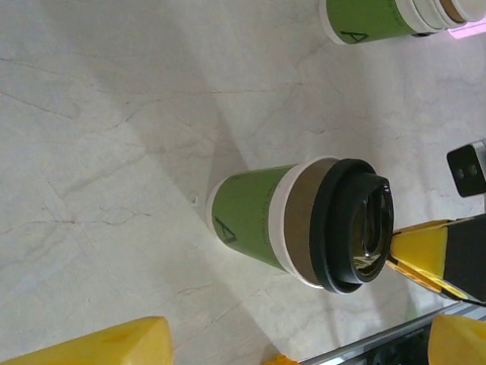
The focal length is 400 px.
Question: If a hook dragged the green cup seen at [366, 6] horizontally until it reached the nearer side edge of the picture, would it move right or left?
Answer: right

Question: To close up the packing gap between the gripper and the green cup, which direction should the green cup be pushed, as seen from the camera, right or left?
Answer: left

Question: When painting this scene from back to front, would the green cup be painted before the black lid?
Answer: yes

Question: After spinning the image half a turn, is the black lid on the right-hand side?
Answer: no

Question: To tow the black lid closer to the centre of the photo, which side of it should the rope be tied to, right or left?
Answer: left

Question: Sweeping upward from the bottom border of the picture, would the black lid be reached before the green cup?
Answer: yes

